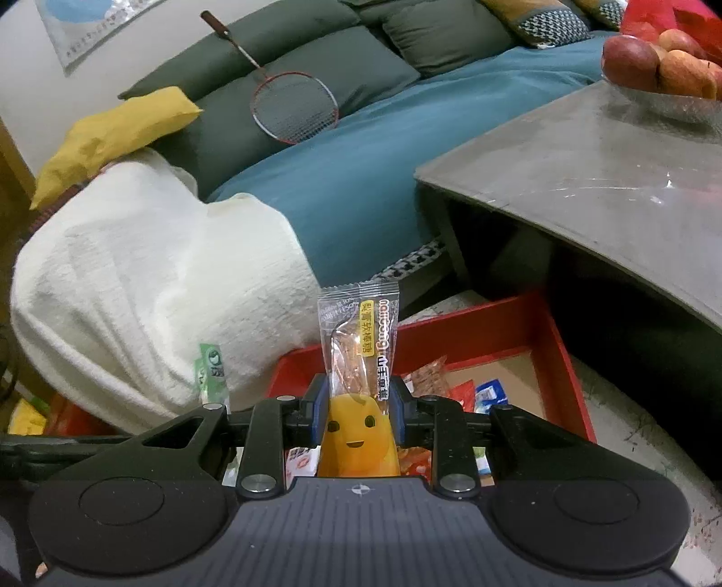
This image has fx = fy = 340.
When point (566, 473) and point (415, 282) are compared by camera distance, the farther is point (415, 282).
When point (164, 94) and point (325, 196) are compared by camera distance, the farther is point (164, 94).
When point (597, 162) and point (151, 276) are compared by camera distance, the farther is point (151, 276).
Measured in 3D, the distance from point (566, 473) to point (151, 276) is 18.1 inches.
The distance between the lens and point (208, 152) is 27.8 inches.
